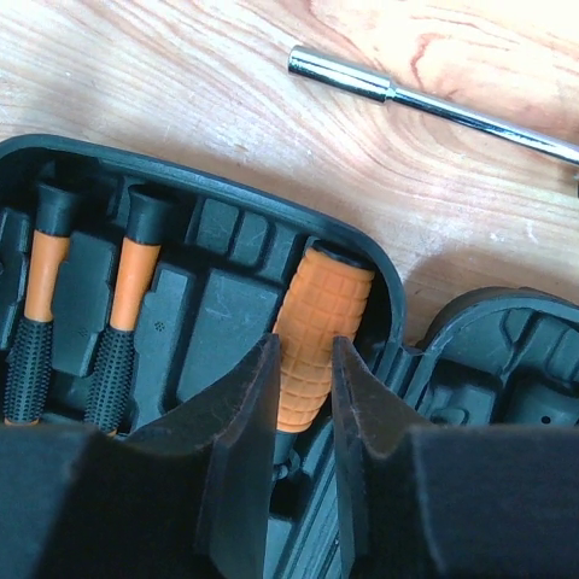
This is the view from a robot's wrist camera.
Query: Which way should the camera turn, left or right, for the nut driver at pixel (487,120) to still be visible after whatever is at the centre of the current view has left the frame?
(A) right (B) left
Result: (A)
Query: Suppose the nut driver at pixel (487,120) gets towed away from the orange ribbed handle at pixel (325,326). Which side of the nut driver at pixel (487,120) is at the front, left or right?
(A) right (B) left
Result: (A)
